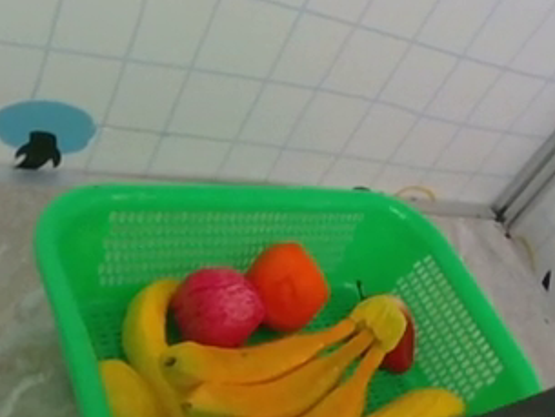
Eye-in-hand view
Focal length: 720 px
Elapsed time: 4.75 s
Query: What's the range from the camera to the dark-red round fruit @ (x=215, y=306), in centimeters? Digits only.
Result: 53.3
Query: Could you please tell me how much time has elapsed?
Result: 4.75 seconds
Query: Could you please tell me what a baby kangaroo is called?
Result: A joey
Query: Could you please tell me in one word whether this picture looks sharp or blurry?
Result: Blurry
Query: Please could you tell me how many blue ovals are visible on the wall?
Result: Just one
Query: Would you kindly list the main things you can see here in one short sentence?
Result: There is a green plastic basket holding bananas, an orange fruit, a pinkish-red fruit and other yellow and red fruit.
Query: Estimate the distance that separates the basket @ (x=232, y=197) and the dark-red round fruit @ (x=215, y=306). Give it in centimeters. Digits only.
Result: 9.3
